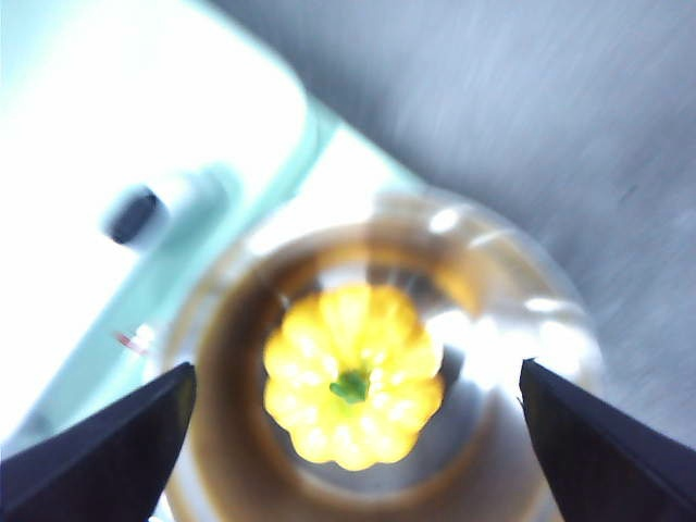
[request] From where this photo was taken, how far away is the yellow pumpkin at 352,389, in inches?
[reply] 7.8 inches.
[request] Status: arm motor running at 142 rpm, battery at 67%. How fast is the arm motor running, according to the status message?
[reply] The arm motor is running at 142 rpm.
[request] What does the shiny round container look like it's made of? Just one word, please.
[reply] Metal
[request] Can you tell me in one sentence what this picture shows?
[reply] A yellow pumpkin with a green stem sits inside a shiny round metal container, seen from above between two dark gripper fingers.
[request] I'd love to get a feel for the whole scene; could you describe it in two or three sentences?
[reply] A bright yellow, ribbed pumpkin with a small green stem rests in a shiny metal container, with a dark gripper finger on either side of the view. To the left is a very bright white and pale green object with a dark knob-like part. The surface at the upper right is grey and blurry.
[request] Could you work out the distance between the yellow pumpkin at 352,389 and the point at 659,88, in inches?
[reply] 10.7 inches.
